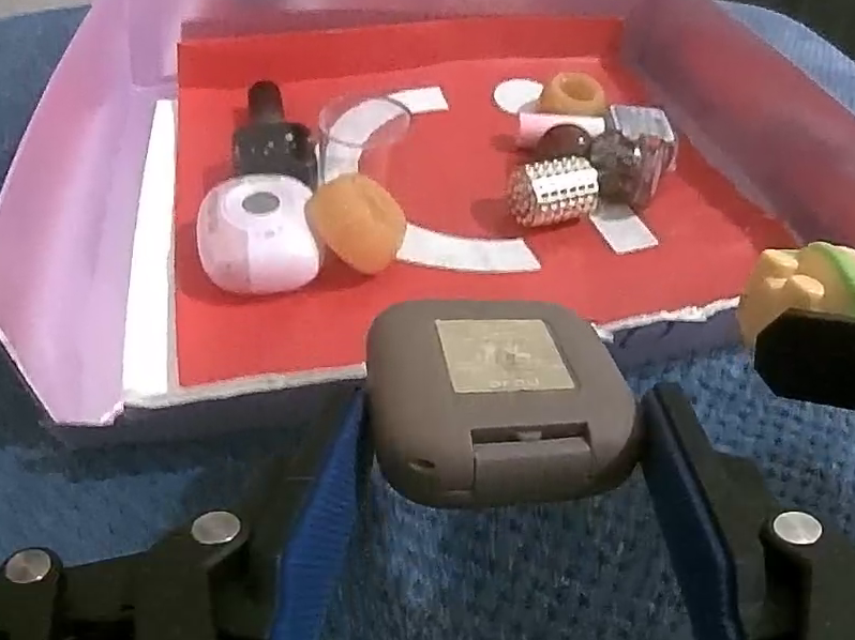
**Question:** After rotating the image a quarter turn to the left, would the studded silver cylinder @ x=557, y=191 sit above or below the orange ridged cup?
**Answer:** above

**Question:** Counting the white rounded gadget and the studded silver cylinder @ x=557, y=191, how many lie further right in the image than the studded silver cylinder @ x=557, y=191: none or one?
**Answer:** none

